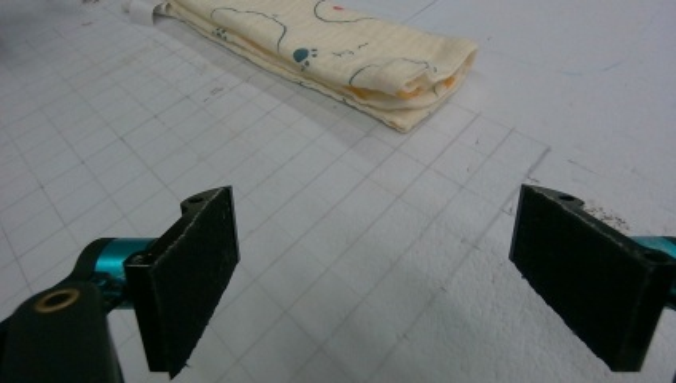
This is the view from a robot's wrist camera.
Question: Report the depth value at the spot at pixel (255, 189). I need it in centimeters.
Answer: Looking through the camera, the spot at pixel (255, 189) is about 17.4 cm away.

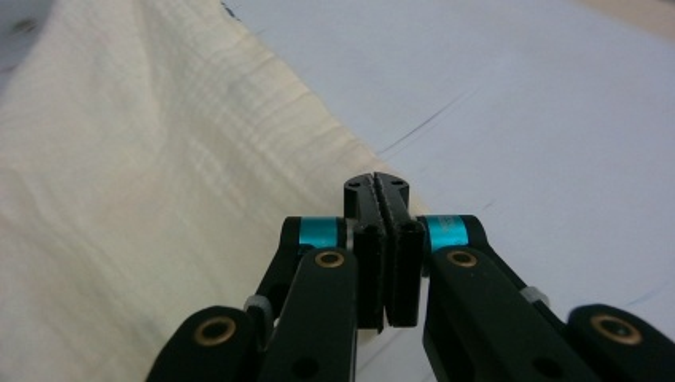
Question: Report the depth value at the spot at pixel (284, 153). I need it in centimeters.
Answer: Looking through the camera, the spot at pixel (284, 153) is about 20.2 cm away.

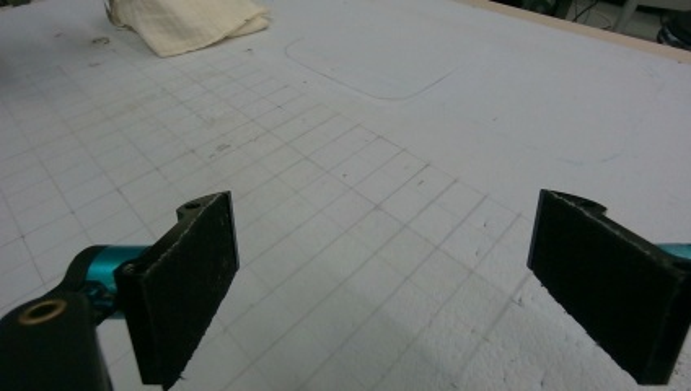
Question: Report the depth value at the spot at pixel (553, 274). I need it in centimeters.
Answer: Looking through the camera, the spot at pixel (553, 274) is about 9.0 cm away.

